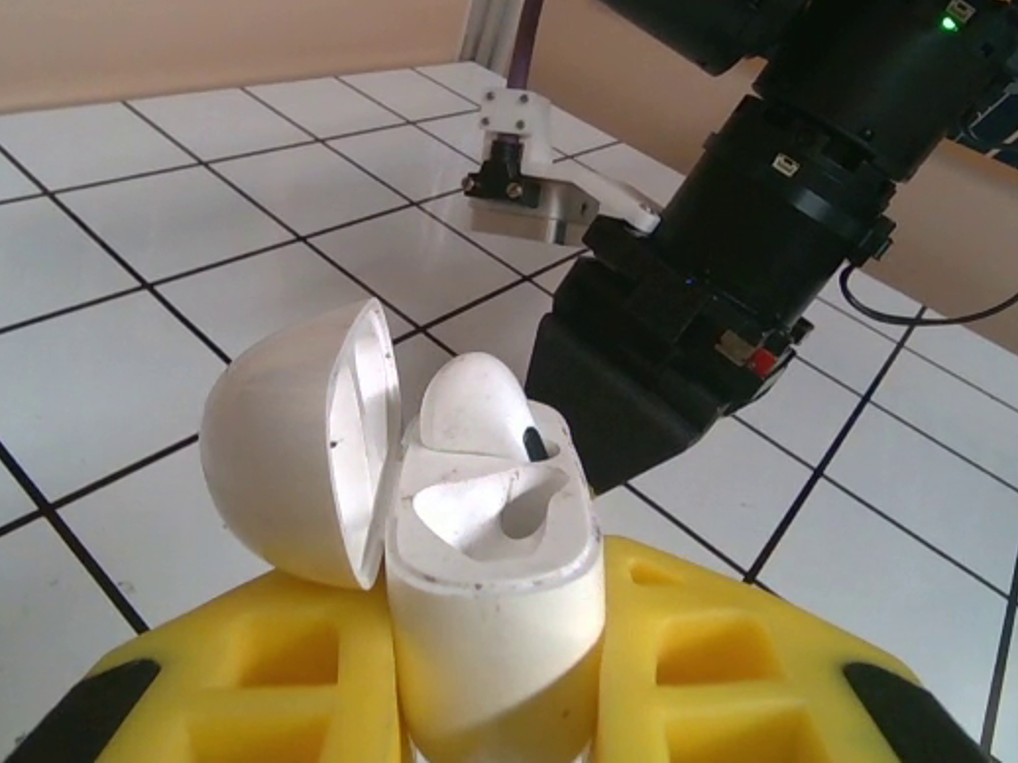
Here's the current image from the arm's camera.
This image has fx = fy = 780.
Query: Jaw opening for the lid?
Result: Something like 21 millimetres.
